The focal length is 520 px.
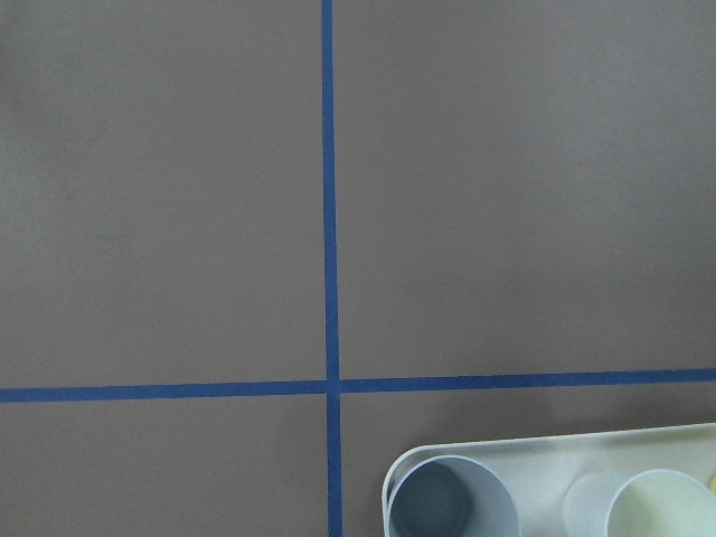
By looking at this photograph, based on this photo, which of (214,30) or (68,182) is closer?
(68,182)

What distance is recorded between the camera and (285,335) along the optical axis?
401mm

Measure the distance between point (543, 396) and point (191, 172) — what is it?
1.095 feet

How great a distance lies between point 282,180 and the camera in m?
0.436

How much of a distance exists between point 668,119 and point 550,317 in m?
0.225

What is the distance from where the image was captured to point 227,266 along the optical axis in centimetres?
41.4

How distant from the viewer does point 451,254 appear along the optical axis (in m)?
0.426

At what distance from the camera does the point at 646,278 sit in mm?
428

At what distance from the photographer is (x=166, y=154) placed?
43.8cm

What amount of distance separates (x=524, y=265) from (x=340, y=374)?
17.3 cm

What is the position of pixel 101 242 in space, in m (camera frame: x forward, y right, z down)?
(0.414, -0.205, -0.023)

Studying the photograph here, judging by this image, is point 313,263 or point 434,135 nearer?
point 313,263

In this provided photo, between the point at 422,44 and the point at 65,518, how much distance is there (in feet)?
1.573

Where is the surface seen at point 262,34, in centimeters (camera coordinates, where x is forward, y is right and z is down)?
(47.6, -8.8, -21.7)

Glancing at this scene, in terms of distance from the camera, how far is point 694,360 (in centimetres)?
41.1

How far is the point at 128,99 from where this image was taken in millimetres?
451

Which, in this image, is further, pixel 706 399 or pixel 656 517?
pixel 706 399

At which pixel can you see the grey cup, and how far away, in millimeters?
(452,503), 369 millimeters
